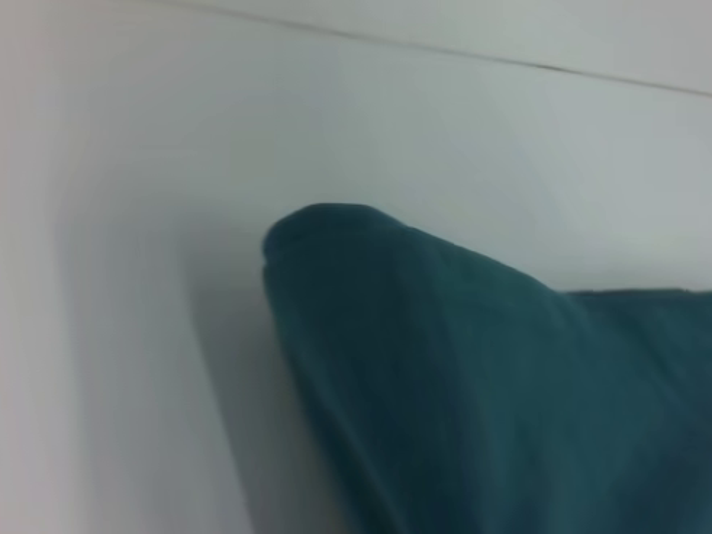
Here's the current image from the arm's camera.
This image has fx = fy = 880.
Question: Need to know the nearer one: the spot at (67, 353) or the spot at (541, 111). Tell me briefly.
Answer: The spot at (67, 353) sits closer.

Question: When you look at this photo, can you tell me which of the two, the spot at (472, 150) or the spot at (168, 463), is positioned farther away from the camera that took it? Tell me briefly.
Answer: The spot at (472, 150) is the more distant one.

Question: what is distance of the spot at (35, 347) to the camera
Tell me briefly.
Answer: The spot at (35, 347) sits about 0.216 meters away.

